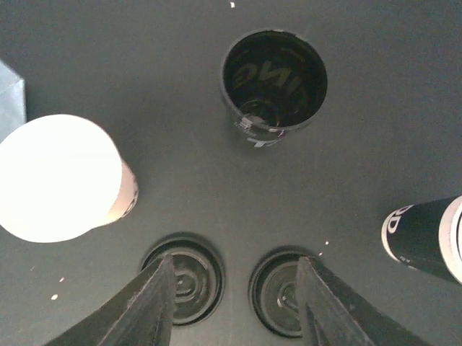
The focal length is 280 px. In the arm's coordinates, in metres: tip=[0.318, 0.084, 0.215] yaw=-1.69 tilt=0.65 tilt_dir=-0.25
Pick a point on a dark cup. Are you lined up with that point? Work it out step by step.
Dark cup: at (273, 73)
Going straight down, the gripper lands at: (215, 242)
Error right in the image ≈ 0.053 m
Error up in the image ≈ 0.163 m
Image right, in the arm's axes = (cos(yaw), sin(yaw)) = (cos(-1.69), sin(-1.69)) = (-0.119, -0.993)
Image up, in the arm's axes = (-sin(yaw), cos(yaw)) = (0.993, -0.119)
Move = error right × image right + error up × image up = 0.053 × (-0.119, -0.993) + 0.163 × (0.993, -0.119) = (0.156, -0.072) m
Goal = tip + move = (0.318, 0.084) + (0.156, -0.072) = (0.474, 0.012) m
Length of the move = √(0.156² + (-0.072)²) = 0.172 m
Lined up (within 0.02 m)? 0.172 ≥ 0.02, so no
